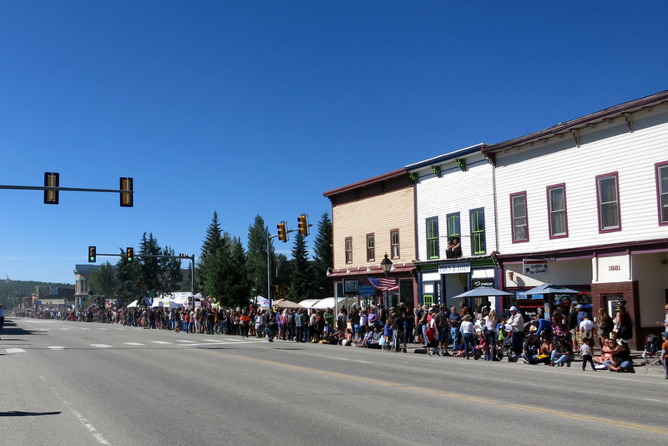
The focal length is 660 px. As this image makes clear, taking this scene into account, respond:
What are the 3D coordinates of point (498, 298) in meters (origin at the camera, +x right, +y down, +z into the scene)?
(7.47, 3.44, 30.20)

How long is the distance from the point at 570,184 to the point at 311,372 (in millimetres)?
15092

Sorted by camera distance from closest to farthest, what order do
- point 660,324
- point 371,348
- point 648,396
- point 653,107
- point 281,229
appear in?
1. point 648,396
2. point 660,324
3. point 653,107
4. point 371,348
5. point 281,229

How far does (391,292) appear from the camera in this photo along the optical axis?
38.1m

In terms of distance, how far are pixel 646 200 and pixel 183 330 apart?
120 feet

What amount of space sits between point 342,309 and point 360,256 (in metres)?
8.34

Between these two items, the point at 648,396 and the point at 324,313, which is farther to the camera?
the point at 324,313

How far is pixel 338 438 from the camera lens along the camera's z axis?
8.45m

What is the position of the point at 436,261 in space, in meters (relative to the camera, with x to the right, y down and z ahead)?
(5.27, 1.96, 34.22)

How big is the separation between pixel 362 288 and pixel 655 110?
631 inches

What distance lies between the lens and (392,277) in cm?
3772

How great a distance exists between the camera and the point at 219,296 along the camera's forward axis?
51.8 m

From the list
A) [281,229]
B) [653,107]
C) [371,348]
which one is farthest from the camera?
[281,229]

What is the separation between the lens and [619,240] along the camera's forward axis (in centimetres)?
2459

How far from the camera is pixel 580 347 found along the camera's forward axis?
21.5 m

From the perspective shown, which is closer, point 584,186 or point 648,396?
point 648,396

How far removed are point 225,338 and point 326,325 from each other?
623 centimetres

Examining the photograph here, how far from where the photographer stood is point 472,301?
106 feet

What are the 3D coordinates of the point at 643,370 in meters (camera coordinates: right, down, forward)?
(8.45, 4.02, 18.12)

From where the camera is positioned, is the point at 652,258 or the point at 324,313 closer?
the point at 652,258

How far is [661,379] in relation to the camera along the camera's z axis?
637 inches

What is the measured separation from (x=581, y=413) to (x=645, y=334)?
1565 centimetres

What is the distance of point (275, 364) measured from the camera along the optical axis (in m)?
19.5
